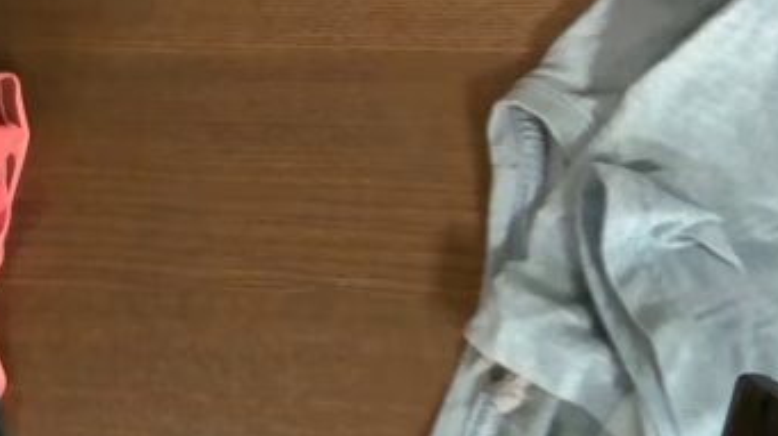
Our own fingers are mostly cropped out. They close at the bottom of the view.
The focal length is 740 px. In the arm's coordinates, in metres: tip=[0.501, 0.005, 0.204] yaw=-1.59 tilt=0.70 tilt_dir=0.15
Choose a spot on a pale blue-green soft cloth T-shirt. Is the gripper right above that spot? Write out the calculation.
Pale blue-green soft cloth T-shirt: at (763, 220)
Going straight down, the gripper lands at: (437, 361)
Gap right in the image ≈ 0.125 m
Gap up in the image ≈ 0.053 m
Image right, in the arm's axes = (cos(yaw), sin(yaw)) = (cos(-1.59), sin(-1.59)) = (-0.019, -1.000)
Image up, in the arm's axes = (-sin(yaw), cos(yaw)) = (1.000, -0.019)
Move = gap right × image right + gap up × image up = 0.125 × (-0.019, -1.000) + 0.053 × (1.000, -0.019) = (0.051, -0.126) m
Target = tip + move = (0.501, 0.005) + (0.051, -0.126) = (0.552, -0.121) m
Distance to move = √(0.051² + (-0.126)²) = 0.136 m
Lined up (within 0.02 m)? 0.136 ≥ 0.02, so no
